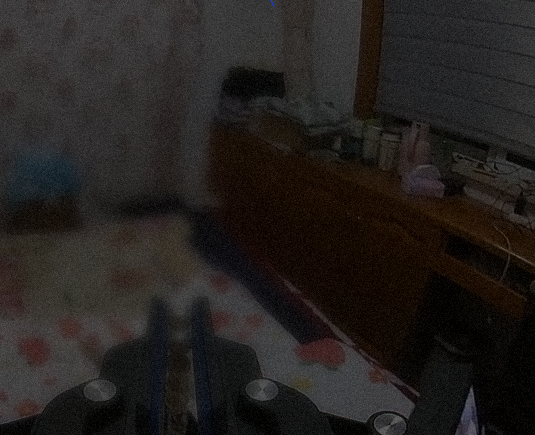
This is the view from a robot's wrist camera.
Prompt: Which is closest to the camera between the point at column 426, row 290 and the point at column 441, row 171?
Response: The point at column 426, row 290

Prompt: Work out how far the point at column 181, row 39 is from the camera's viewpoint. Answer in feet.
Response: 6.8 ft

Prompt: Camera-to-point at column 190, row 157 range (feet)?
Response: 7.8 ft

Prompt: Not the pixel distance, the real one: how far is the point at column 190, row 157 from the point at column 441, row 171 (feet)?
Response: 4.7 ft

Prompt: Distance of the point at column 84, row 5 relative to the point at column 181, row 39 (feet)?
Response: 1.9 ft

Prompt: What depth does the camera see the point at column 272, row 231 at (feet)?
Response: 6.9 ft

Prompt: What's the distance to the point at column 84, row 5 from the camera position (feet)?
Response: 5.6 ft

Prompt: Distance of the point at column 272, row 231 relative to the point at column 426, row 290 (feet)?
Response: 2.9 ft

